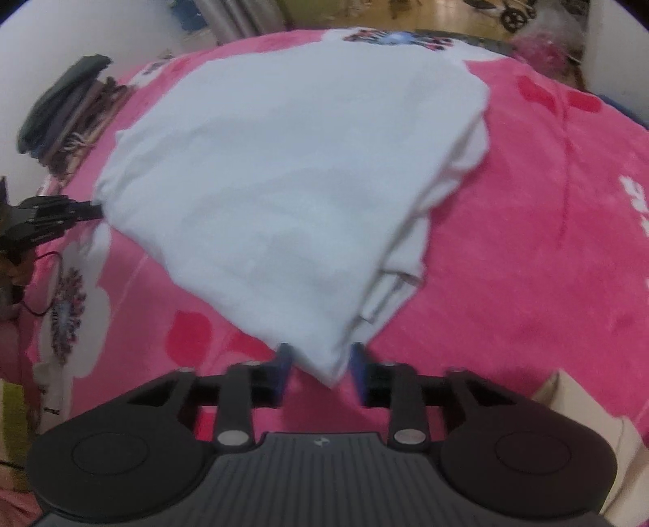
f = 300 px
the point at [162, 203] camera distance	25.2 cm
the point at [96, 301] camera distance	25.3 cm
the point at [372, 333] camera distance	17.2 cm
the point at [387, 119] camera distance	20.3 cm
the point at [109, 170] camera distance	31.0 cm
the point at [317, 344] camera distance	16.4 cm
